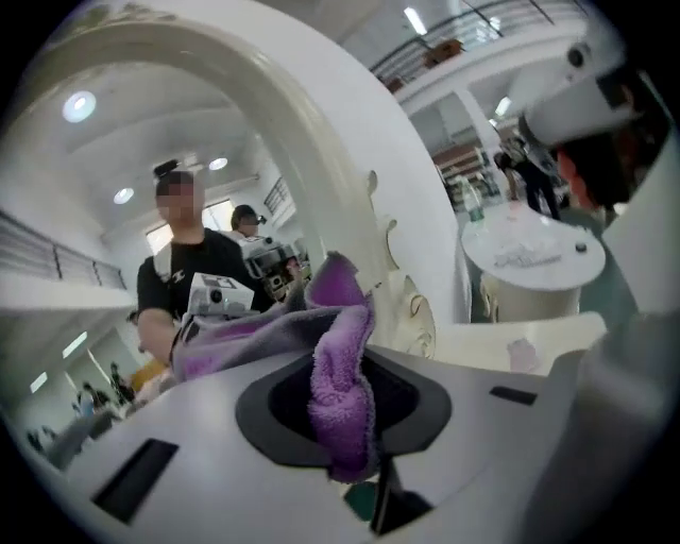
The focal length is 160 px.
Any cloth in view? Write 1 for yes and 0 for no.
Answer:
1
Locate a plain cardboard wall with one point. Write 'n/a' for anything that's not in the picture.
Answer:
n/a
